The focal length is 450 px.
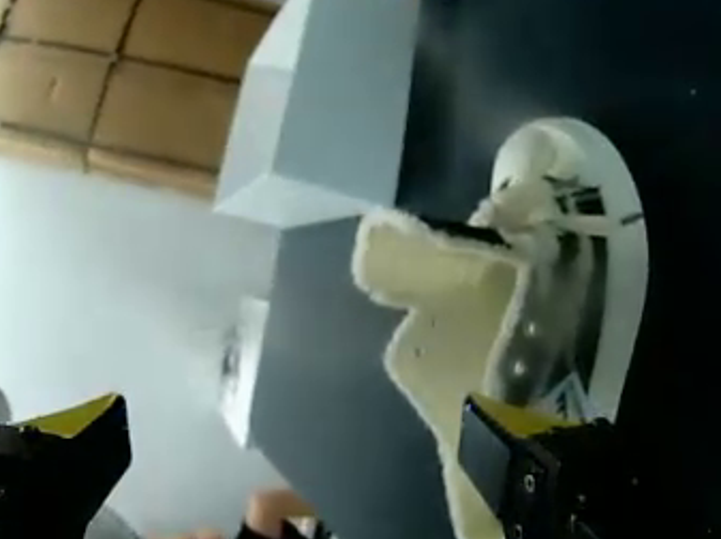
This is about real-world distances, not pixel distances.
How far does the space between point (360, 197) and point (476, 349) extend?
0.261m

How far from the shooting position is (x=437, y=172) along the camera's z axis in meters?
0.426

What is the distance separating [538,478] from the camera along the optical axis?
77 mm

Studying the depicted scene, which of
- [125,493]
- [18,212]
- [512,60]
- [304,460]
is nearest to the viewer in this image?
[512,60]

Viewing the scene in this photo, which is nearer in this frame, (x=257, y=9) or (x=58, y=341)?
(x=58, y=341)

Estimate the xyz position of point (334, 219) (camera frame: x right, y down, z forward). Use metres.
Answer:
(-0.035, -0.069, 0.624)

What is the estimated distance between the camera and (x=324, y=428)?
527 millimetres

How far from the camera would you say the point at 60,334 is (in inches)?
52.23

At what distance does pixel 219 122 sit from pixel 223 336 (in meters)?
0.761

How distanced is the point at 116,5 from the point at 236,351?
4.426 feet

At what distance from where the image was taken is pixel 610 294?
204mm

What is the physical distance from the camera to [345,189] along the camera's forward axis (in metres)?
0.462

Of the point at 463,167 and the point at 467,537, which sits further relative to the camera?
the point at 463,167

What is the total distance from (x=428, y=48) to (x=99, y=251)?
53.54 inches

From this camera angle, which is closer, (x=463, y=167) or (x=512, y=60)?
(x=512, y=60)

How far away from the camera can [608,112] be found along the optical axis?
0.251 metres

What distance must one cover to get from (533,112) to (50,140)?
1.482 meters

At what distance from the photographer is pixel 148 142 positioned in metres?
1.344

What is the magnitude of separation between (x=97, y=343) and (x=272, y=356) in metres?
0.997

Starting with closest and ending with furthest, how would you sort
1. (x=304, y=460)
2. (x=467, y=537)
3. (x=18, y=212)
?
1. (x=467, y=537)
2. (x=304, y=460)
3. (x=18, y=212)

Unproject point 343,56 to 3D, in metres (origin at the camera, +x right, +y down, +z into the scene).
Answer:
(-0.014, -0.230, 0.456)

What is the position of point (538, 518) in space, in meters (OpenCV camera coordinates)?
(0.036, 0.048, 0.074)

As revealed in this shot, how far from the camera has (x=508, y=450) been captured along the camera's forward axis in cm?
8.8
